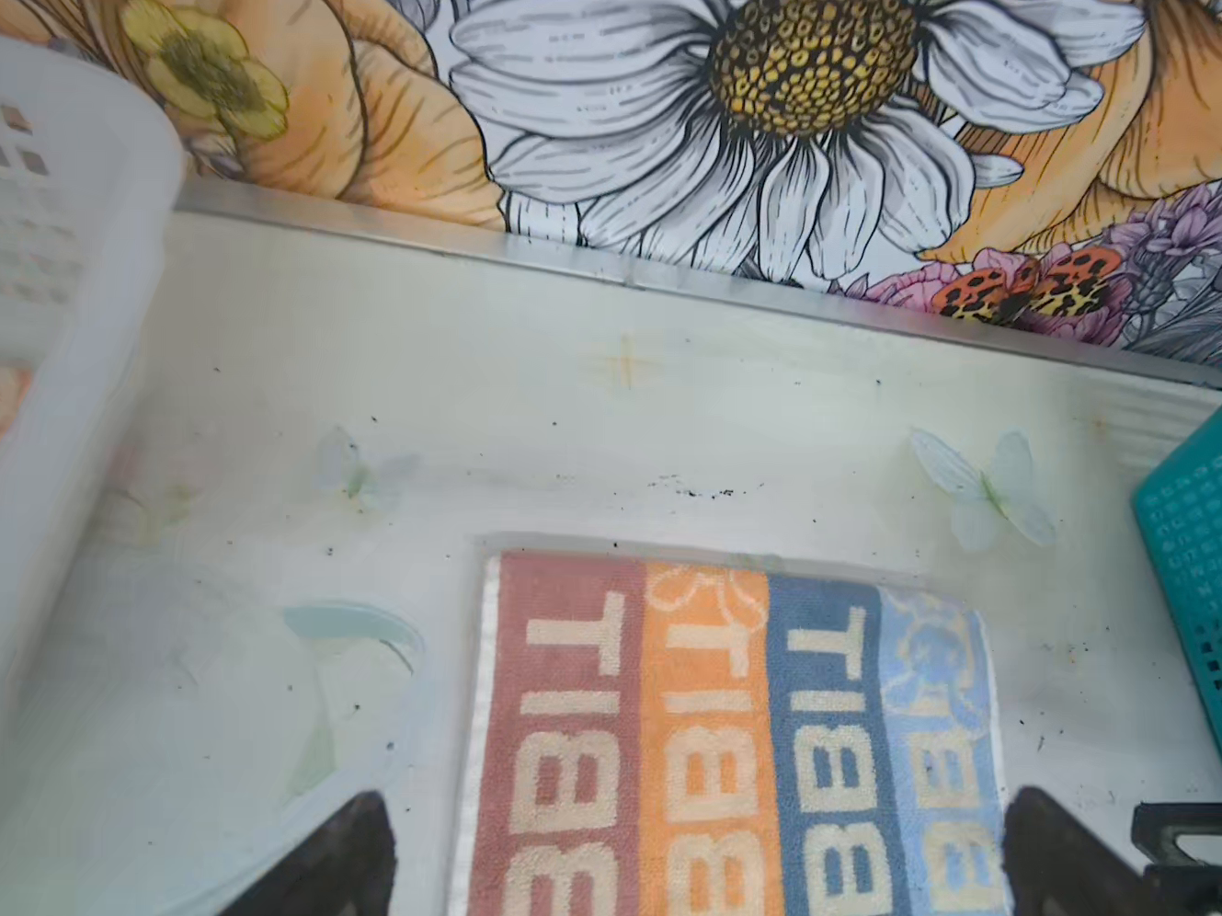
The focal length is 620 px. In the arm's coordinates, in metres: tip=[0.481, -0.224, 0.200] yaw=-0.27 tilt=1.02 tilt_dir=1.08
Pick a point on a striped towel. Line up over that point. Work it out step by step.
Striped towel: pixel (726, 858)
Going straight down, the gripper lands at: (540, 845)
Error right in the picture: about 0.077 m
Error up in the picture: about -0.005 m
Picture right, in the arm's axes = (cos(yaw), sin(yaw)) = (cos(-0.27), sin(-0.27)) = (0.964, -0.267)
Picture up, in the arm's axes = (-sin(yaw), cos(yaw)) = (0.267, 0.964)
Move = error right * picture right + error up * picture up = 0.077 * (0.964, -0.267) + (-0.005) * (0.267, 0.964) = (0.073, -0.025) m
New position = tip + move = (0.481, -0.224) + (0.073, -0.025) = (0.554, -0.249) m
Length of the move = sqrt(0.073^2 + (-0.025)^2) = 0.077 m
Already lined up (within 0.02 m)? 0.077 >= 0.02, so no
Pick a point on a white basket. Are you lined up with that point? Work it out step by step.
White basket: pixel (9, 157)
Going straight down, the gripper lands at: (540, 845)
Error right in the picture: about -0.207 m
Error up in the picture: about 0.190 m
Picture right, in the arm's axes = (cos(yaw), sin(yaw)) = (cos(-0.27), sin(-0.27)) = (0.964, -0.267)
Picture up, in the arm's axes = (-sin(yaw), cos(yaw)) = (0.267, 0.964)
Move = error right * picture right + error up * picture up = -0.207 * (0.964, -0.267) + 0.190 * (0.267, 0.964) = (-0.149, 0.238) m
New position = tip + move = (0.481, -0.224) + (-0.149, 0.238) = (0.332, 0.014) m
Length of the move = sqrt((-0.149)^2 + 0.238^2) = 0.281 m
Lined up (within 0.02 m)? 0.281 >= 0.02, so no
